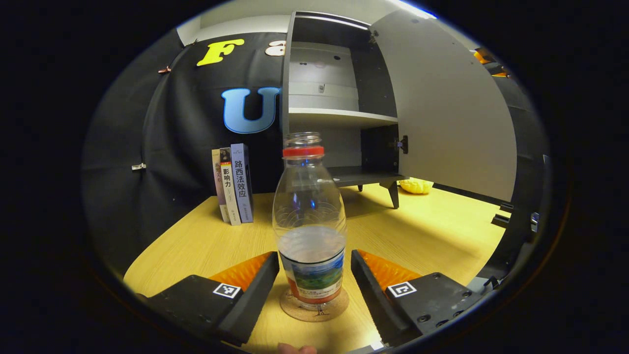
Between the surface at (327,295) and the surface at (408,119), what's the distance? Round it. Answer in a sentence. I'd say 49 cm.
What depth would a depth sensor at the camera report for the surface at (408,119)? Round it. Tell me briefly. Close to 36 cm.
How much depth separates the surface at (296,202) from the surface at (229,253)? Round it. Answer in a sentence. It's 17 cm farther away.
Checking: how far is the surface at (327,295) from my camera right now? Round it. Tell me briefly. Close to 12 cm.
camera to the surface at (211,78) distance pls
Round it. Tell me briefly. About 55 cm.
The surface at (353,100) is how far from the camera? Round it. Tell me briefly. Around 63 cm.
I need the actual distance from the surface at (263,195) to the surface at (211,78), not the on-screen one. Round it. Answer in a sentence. The distance is about 80 cm.
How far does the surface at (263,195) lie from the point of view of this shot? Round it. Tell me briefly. 71 cm, roughly.
